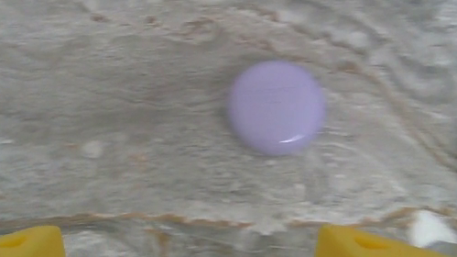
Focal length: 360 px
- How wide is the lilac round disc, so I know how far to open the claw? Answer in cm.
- 4.8 centimeters
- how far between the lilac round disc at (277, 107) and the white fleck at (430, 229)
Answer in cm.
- 9.6 centimeters
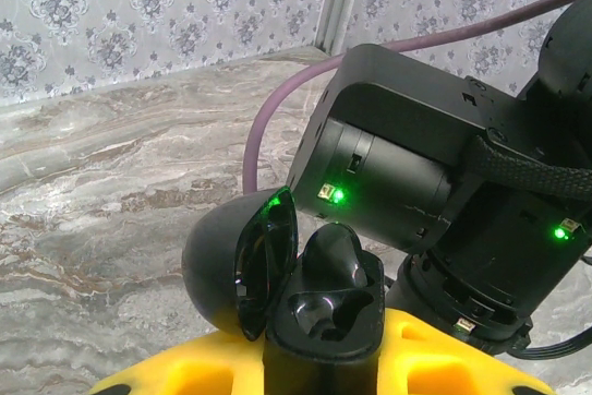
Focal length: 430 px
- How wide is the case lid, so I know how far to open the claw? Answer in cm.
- 2.1 centimeters
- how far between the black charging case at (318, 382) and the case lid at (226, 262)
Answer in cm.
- 2.3 centimeters
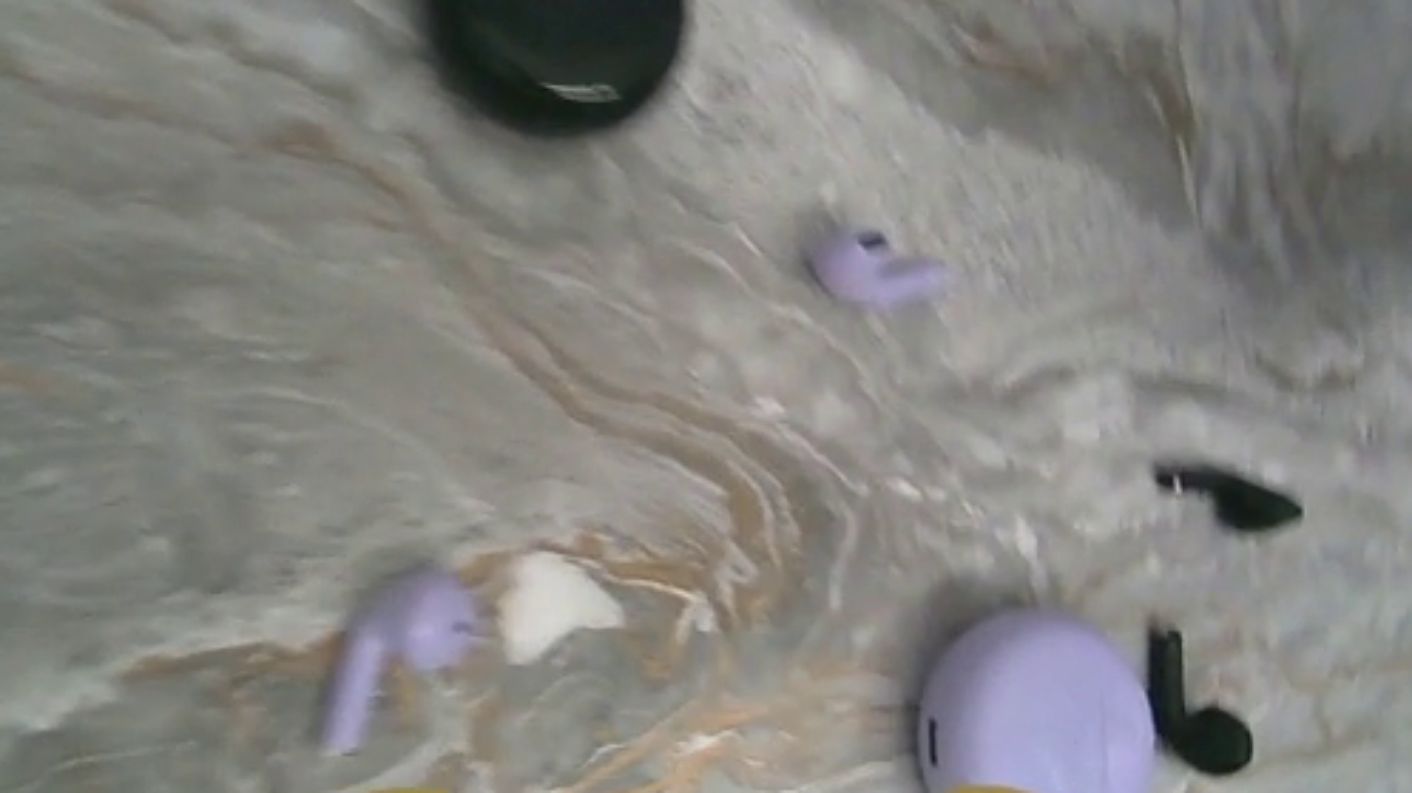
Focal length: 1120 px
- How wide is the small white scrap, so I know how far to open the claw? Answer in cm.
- 1.9 centimeters
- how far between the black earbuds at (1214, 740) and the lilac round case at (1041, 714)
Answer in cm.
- 5.6 centimeters
